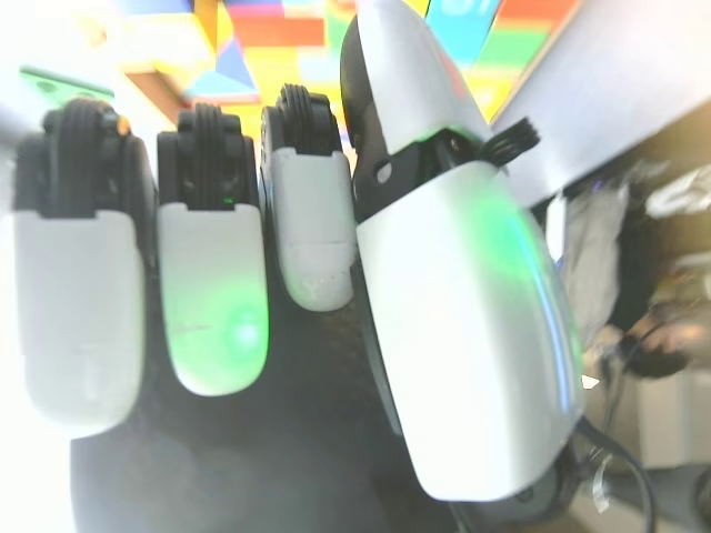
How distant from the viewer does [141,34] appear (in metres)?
0.156

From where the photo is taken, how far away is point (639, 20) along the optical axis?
0.199 m

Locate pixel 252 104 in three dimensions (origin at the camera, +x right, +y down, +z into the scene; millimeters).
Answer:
(-83, -143, 275)

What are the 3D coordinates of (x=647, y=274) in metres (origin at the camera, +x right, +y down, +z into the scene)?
(1.261, -0.049, 1.487)

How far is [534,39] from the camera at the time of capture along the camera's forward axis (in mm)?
168

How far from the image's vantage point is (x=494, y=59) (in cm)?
18.3

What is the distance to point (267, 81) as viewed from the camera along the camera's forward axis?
244 millimetres

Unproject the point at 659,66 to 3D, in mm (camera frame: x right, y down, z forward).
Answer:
(218, -159, 239)

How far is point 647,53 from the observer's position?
22.6 cm

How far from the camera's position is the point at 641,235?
1.490 m

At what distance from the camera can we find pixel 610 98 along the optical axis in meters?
0.282

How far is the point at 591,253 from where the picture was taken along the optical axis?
57.73 inches
